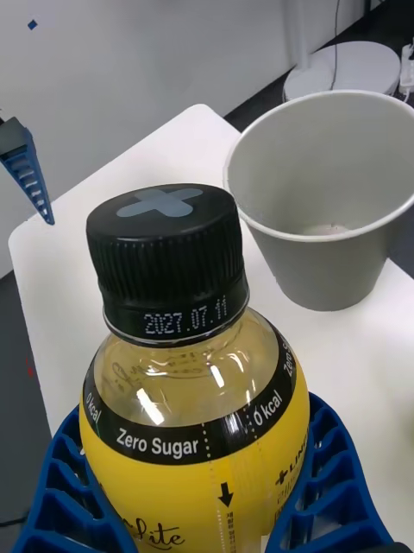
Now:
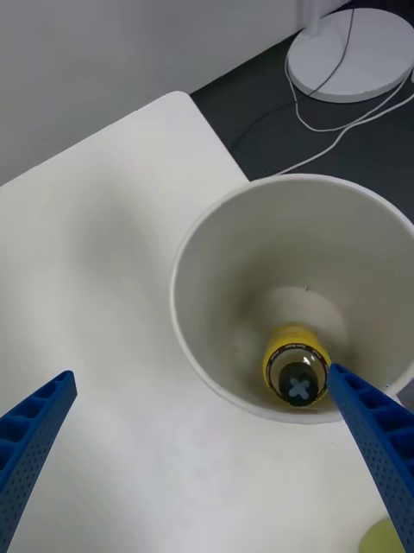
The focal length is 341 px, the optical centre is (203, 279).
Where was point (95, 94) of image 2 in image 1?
[119, 140]
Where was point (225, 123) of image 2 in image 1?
hidden
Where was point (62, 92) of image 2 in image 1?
[92, 141]
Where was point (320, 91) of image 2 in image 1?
hidden
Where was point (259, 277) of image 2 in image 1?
[291, 214]
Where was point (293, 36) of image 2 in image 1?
[287, 73]
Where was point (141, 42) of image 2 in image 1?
[156, 92]
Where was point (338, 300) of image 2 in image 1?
[363, 223]
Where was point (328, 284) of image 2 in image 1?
[352, 211]
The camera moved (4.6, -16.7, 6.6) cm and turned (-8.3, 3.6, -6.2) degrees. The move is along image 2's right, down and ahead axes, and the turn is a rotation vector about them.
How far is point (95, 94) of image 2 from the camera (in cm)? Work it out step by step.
Match in image 1: (119, 140)
Lens distortion: small
Corrected for the turn = (119, 140) rotated by (8.3, -3.6, 6.2) degrees = (108, 65)
Shift in y = 65 − 94 = -29 px
Pixels from centre = 65 − 279 = -214 px
Depth = (focal length × move down − pixels from centre × move ahead) ÷ shift = (341 × (-16.7) − (-214) × 6.6) ÷ (-29) = (-5694.7 − (-1412.4)) ÷ (-29) = -4282.3 ÷ (-29) = 147.7 cm
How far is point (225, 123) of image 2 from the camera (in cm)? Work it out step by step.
Match in image 1: hidden, so can't triangulate
Depth ≈ 166.5 cm
